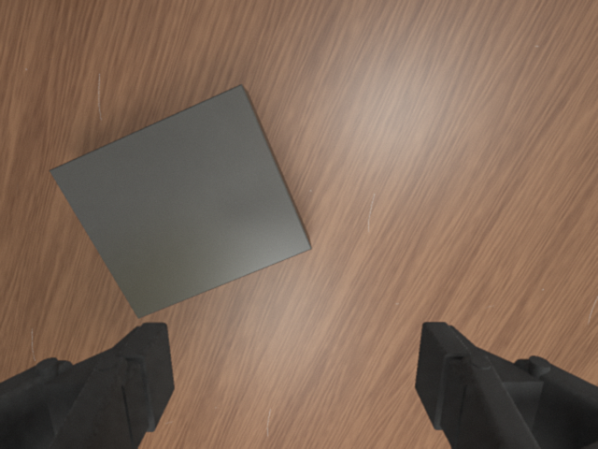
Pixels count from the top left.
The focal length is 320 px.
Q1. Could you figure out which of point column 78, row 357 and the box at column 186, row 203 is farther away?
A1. point column 78, row 357

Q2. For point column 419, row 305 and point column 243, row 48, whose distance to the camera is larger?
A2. point column 419, row 305

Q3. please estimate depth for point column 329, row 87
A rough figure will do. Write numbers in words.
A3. twenty-two centimetres

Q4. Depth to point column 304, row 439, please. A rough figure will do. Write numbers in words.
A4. twenty-nine centimetres

